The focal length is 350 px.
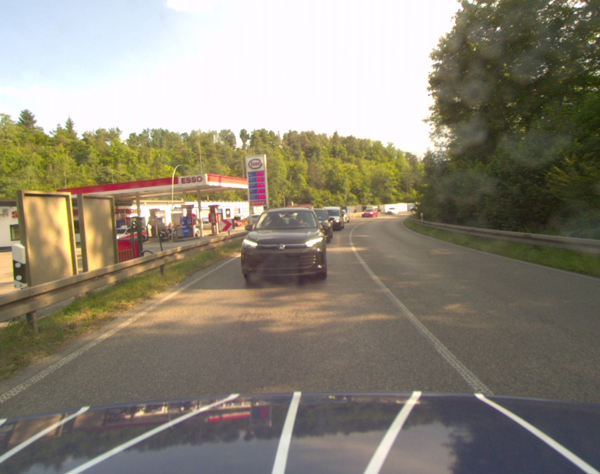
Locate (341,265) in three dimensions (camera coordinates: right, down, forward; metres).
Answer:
(1.25, 0.83, 10.54)

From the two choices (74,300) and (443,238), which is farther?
(443,238)

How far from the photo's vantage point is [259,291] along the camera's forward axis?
295 inches

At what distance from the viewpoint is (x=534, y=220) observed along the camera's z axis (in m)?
14.6

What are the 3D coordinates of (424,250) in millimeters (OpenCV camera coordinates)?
(4864, 510, 13911)

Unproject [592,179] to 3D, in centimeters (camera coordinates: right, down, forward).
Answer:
(1008, -198, 1212)

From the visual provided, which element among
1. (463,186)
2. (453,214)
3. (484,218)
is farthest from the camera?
(453,214)

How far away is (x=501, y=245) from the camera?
12649mm

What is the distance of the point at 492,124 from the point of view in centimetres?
2187

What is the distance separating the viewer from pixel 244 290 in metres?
7.66

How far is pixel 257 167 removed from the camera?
100 feet

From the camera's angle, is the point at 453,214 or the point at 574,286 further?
the point at 453,214

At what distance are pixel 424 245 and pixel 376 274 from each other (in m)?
7.94

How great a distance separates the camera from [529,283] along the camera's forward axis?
770 centimetres

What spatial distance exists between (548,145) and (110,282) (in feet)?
56.7

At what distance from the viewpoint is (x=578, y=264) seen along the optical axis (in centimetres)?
833

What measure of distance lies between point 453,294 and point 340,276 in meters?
2.73

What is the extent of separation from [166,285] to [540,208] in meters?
14.2

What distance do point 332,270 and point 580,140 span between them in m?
14.7

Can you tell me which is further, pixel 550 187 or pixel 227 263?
pixel 550 187

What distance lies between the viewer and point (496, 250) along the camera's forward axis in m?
12.1

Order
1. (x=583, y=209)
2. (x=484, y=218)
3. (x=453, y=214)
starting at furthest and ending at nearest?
(x=453, y=214) > (x=484, y=218) > (x=583, y=209)

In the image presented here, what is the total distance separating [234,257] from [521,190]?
39.1 ft
